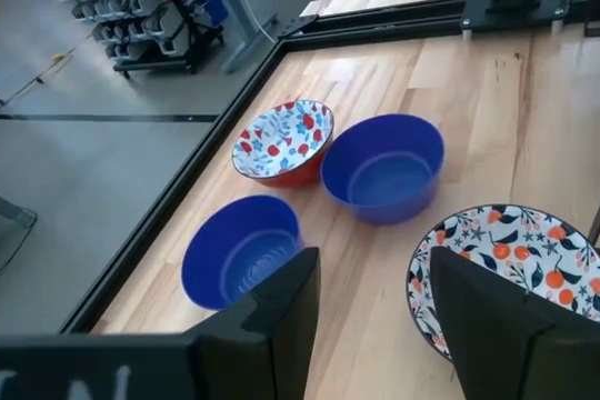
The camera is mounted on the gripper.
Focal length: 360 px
Operator: Which way should you move, and how far in each direction, so you point directly at the floral bowl at (515, 267)? No need to be exact.
Robot: 12 centimetres right, then 8 centimetres down
Operator: How far forward must the end effector still travel before its fingertips come level with the floral bowl at (515, 267)? No need to be exact.
Robot: 14 centimetres
